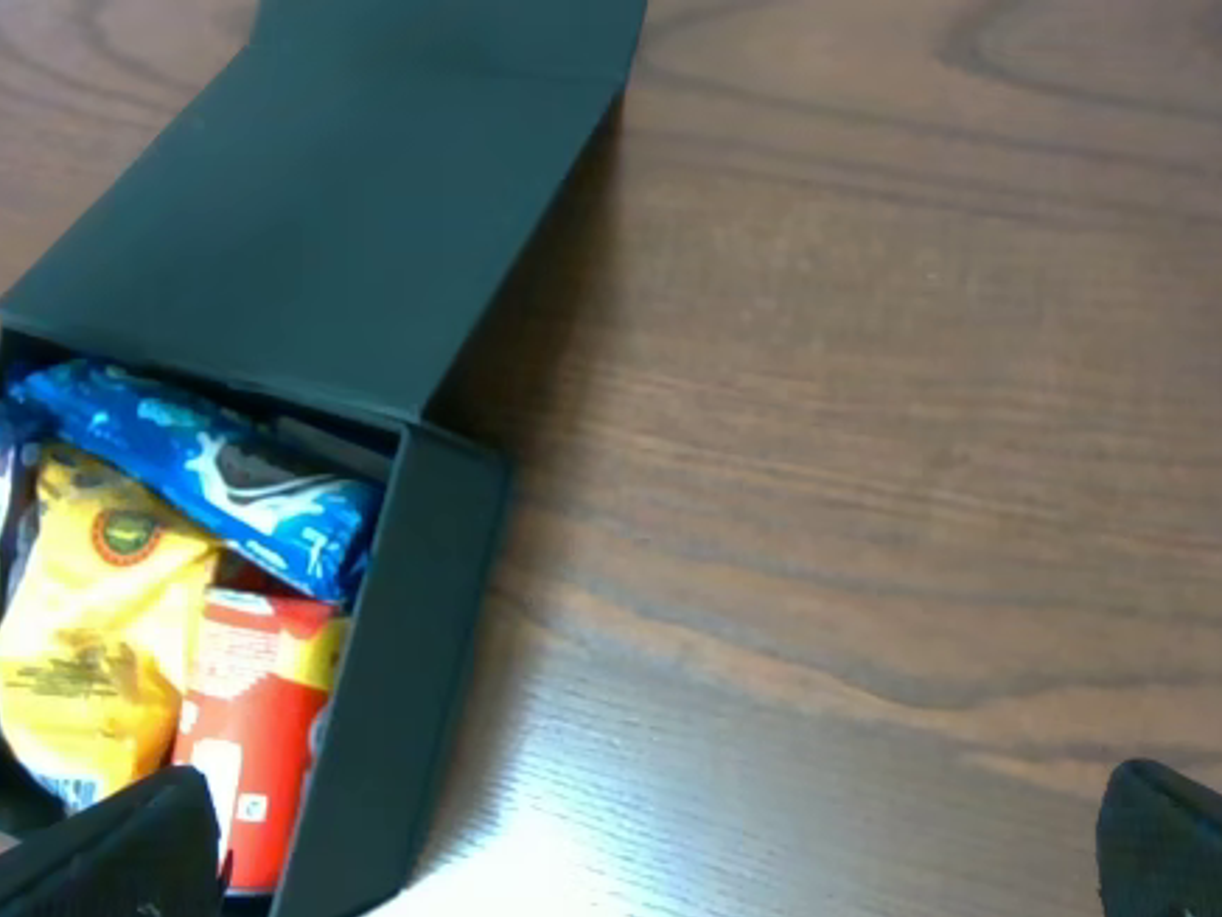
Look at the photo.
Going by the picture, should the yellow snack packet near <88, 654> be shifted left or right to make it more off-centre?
left
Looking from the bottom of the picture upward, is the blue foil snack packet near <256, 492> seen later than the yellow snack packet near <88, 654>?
yes
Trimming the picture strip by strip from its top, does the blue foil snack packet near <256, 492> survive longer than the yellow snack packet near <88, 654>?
no
